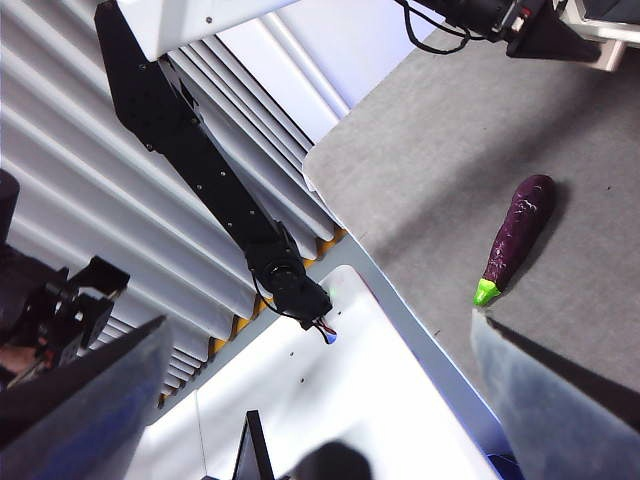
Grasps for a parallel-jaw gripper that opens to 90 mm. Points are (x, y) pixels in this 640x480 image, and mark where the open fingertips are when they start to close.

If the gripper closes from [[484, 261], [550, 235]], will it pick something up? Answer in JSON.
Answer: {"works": true}

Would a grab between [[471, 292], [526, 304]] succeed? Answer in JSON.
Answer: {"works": false, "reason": "slips"}

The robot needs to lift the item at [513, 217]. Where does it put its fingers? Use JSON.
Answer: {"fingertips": [[493, 235], [548, 241]]}

